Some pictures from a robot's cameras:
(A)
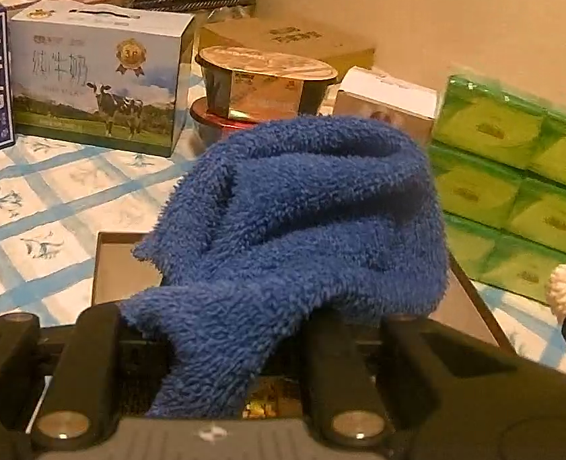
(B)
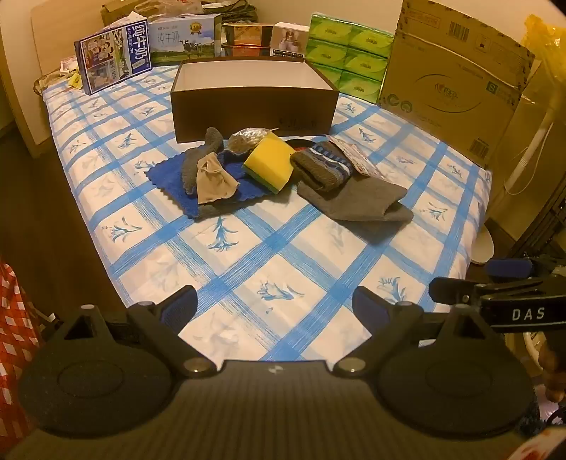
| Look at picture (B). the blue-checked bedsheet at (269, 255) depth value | 365 mm |
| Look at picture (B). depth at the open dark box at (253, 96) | 467 mm |
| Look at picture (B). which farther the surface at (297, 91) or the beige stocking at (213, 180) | the surface at (297, 91) |
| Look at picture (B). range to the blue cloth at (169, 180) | 415 mm |
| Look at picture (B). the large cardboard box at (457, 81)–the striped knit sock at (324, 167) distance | 515 mm |
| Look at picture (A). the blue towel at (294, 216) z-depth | 125 mm |
